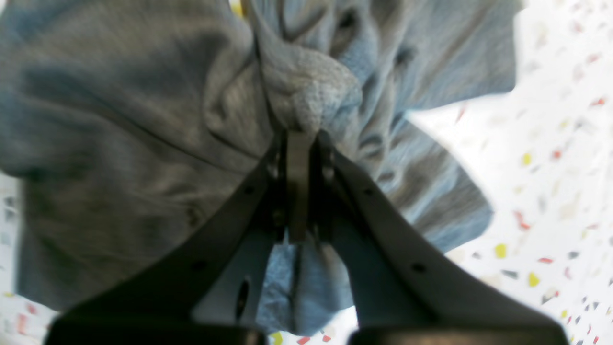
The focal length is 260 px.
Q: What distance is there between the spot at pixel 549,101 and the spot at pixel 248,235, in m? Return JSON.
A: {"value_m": 0.243}
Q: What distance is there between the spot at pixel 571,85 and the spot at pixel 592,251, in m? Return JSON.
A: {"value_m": 0.133}
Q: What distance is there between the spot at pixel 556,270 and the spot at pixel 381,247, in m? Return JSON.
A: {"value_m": 0.236}
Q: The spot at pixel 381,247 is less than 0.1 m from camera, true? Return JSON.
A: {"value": true}
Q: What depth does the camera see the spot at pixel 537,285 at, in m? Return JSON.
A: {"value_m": 0.204}
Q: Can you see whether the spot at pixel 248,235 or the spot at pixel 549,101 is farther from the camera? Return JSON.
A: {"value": "spot at pixel 549,101"}
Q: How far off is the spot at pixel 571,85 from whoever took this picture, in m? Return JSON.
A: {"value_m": 0.195}
